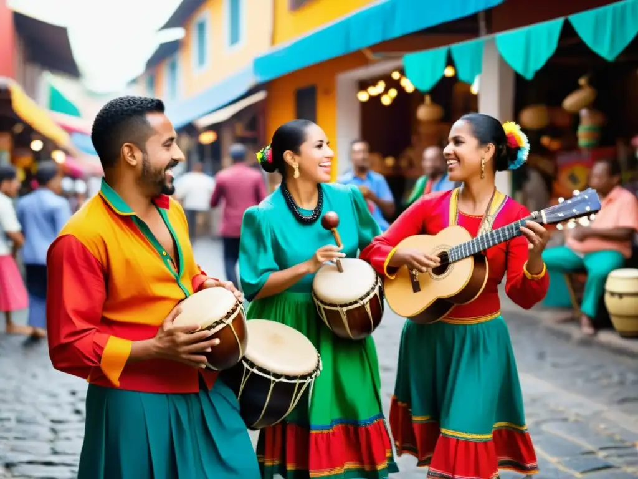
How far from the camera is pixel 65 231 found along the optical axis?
243cm

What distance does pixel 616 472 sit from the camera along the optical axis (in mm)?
4355

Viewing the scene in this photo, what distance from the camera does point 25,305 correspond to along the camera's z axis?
8.41 meters

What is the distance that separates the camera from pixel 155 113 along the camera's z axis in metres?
2.57

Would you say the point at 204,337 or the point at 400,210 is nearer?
the point at 204,337

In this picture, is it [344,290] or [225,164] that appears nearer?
[344,290]

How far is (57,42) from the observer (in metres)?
25.2

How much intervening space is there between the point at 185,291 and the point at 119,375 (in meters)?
0.37

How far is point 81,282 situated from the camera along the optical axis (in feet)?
7.86

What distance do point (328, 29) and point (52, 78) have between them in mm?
32251

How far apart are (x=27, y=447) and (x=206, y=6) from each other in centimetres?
2206

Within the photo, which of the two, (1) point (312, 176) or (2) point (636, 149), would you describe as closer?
(1) point (312, 176)

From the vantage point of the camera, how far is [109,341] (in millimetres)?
2389

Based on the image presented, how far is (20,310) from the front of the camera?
10969mm

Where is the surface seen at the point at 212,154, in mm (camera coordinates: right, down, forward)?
(-3447, -2739, 24906)

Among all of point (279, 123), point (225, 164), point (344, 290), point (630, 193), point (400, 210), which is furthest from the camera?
point (225, 164)

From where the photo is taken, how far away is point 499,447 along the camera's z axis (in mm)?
3725

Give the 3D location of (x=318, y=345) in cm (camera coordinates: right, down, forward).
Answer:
(0, 52, 379)

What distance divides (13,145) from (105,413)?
16.2 meters

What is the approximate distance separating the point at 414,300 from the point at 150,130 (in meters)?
1.60

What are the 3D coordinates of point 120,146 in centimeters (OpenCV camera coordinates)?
(-65, -31, 253)

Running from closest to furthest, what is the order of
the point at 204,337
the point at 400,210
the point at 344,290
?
the point at 204,337
the point at 344,290
the point at 400,210

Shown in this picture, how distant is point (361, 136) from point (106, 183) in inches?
479
